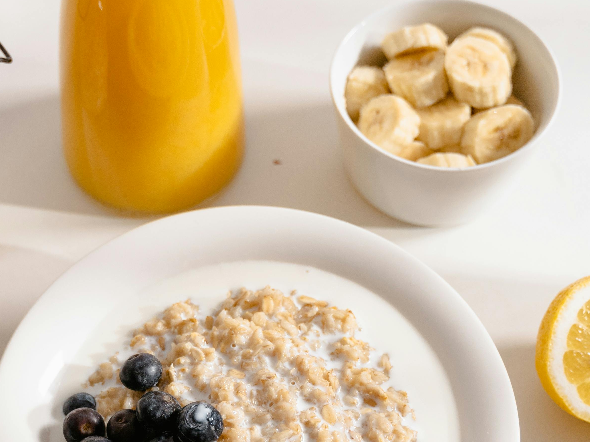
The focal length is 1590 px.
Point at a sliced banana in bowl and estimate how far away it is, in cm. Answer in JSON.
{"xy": [440, 105], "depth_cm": 69.4}
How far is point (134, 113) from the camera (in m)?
0.667
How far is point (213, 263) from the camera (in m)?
0.667
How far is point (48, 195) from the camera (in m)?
0.737
